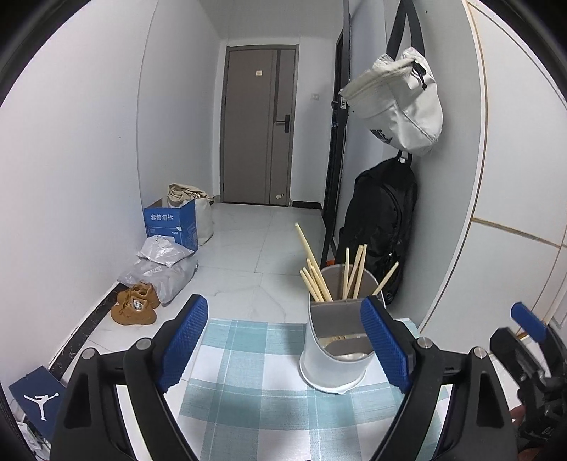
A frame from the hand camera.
Would the surface at x=183, y=121 be more than 0.9 metres from the camera in this shot? Answer: yes
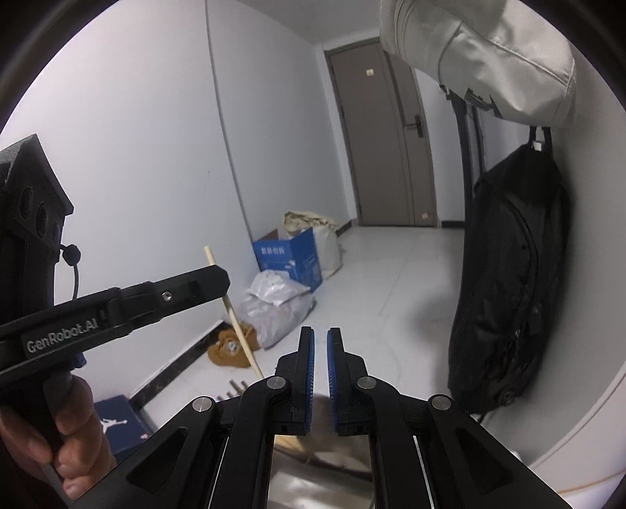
Would the surface at x=330, y=311 be more than 0.68 metres from the camera in this shot? Answer: yes
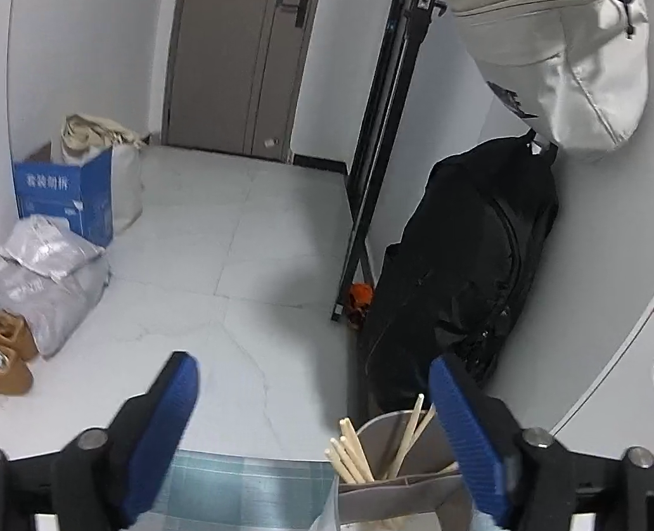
Would the surface at x=605, y=415 be more than 0.3 metres from the camera in this shot? Answer: yes
